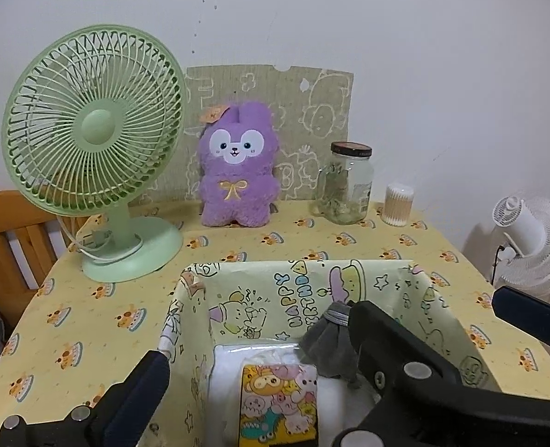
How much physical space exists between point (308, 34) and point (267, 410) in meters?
0.57

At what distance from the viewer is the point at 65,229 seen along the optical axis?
0.29 meters

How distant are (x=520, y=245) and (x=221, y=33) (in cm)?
80.8

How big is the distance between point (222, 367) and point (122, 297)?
17.8 cm

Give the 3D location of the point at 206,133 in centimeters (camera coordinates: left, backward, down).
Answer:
(11.8, -47.0, -15.8)

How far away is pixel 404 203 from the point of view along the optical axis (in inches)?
19.41

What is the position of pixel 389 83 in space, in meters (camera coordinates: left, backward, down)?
(-0.228, -0.507, -0.300)

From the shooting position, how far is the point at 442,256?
41.7 cm

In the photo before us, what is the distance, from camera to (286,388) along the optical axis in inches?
6.34

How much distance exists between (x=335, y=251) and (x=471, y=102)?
0.54 m

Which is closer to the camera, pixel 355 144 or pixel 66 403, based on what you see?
pixel 66 403

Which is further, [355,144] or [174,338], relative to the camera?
[355,144]

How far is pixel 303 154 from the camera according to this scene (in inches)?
22.03

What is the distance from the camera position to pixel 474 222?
68.8cm

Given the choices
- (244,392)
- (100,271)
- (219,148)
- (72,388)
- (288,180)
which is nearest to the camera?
(244,392)

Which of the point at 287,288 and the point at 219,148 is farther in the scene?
the point at 219,148

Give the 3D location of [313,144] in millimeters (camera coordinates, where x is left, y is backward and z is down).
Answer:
(-76, -552, -159)

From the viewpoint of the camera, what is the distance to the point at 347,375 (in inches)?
7.28

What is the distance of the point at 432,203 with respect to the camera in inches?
25.31

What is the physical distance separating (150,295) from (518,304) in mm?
360

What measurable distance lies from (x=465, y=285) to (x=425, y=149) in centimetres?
35.8

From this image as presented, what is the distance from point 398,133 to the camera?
55.8cm

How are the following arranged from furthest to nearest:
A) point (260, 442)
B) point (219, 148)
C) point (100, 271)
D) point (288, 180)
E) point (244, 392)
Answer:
point (288, 180) > point (219, 148) > point (100, 271) > point (244, 392) > point (260, 442)
